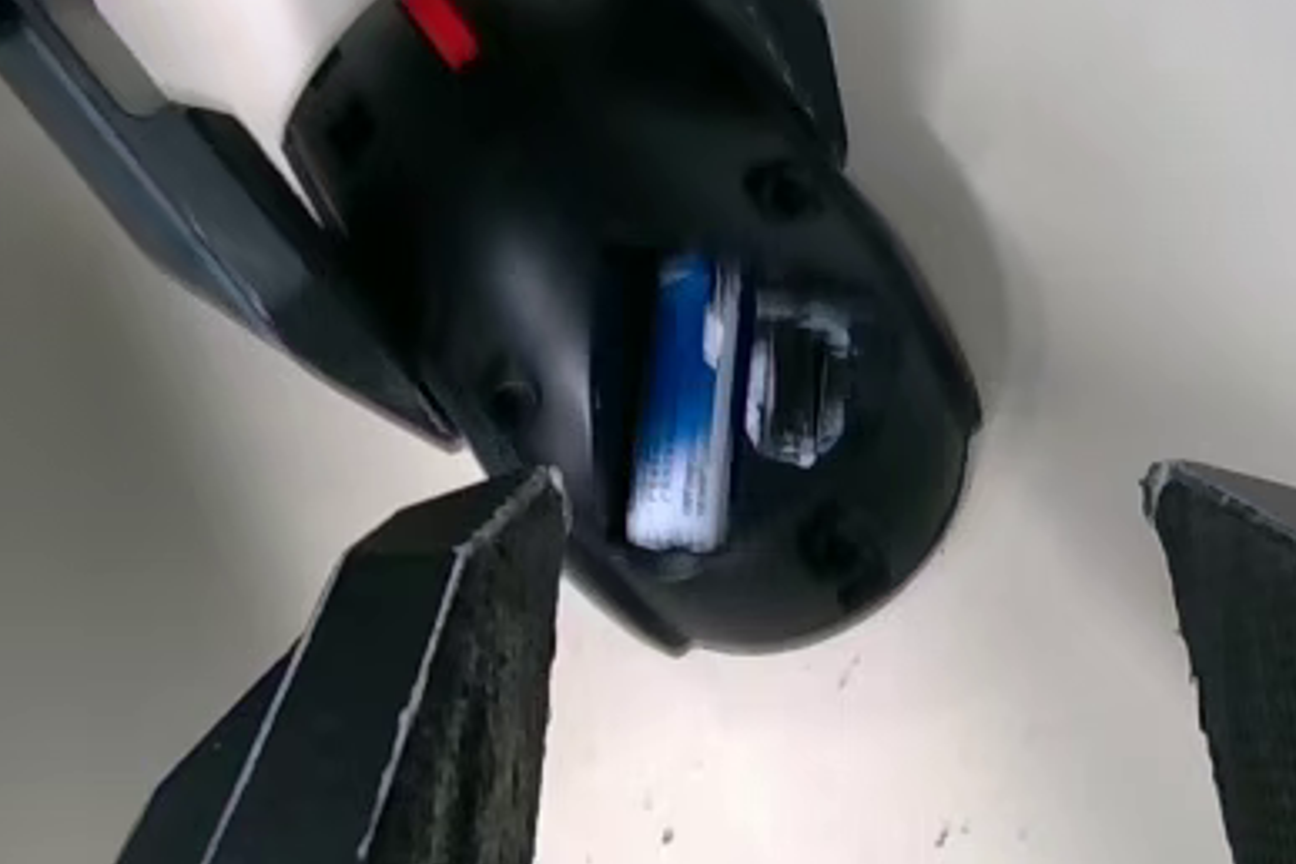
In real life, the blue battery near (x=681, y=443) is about 3 cm long.
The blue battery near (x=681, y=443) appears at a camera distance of 15 cm.
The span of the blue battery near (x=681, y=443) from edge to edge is 1 cm.
